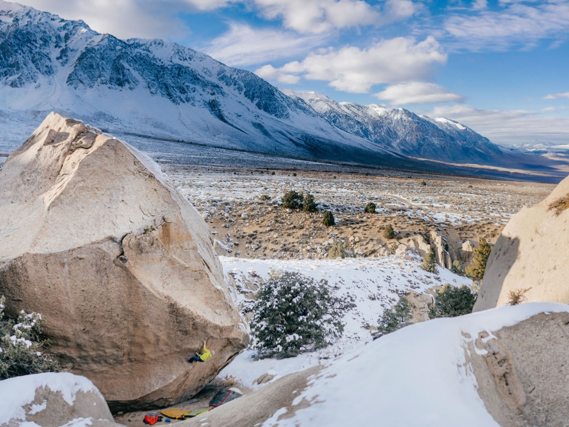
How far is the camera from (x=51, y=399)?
5.90m

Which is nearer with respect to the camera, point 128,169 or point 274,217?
point 128,169

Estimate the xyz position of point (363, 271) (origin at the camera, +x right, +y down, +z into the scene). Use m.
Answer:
(4.90, 3.57, 20.68)

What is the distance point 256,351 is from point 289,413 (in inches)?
338

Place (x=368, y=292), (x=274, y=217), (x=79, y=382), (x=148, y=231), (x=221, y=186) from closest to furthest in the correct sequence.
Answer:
1. (x=79, y=382)
2. (x=148, y=231)
3. (x=368, y=292)
4. (x=274, y=217)
5. (x=221, y=186)

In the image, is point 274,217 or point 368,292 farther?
point 274,217

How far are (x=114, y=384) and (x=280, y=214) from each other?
2608 cm

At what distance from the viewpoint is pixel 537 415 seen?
15.9 ft

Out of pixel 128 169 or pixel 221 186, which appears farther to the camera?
pixel 221 186

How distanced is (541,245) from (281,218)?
2436 centimetres

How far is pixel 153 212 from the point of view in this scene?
8378 millimetres

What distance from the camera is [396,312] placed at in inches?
655

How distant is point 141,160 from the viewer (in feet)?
29.4

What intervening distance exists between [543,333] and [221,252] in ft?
69.6

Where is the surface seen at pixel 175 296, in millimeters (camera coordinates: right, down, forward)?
(-2474, 1896, 7820)

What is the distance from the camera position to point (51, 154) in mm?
9129

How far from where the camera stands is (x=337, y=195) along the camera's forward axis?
47.1m

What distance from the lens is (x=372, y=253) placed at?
2756 centimetres

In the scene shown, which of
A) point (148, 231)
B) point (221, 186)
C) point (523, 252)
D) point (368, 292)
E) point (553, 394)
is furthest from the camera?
point (221, 186)

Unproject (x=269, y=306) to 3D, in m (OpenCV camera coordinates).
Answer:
(-0.59, 3.73, 13.59)

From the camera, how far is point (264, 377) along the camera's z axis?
10.2 meters

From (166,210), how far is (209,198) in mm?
29102

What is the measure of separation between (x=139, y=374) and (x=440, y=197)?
55831mm
